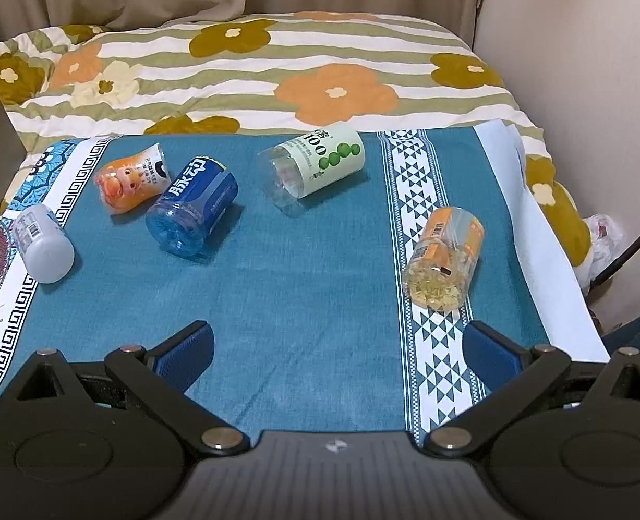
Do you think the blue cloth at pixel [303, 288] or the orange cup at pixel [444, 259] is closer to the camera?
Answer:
the orange cup
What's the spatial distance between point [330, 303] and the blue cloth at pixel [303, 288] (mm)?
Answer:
30 mm
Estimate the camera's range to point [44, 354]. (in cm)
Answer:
7.9 cm
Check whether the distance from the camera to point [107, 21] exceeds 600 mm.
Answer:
yes
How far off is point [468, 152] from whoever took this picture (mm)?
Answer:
474 mm
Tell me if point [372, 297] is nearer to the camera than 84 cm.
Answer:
yes
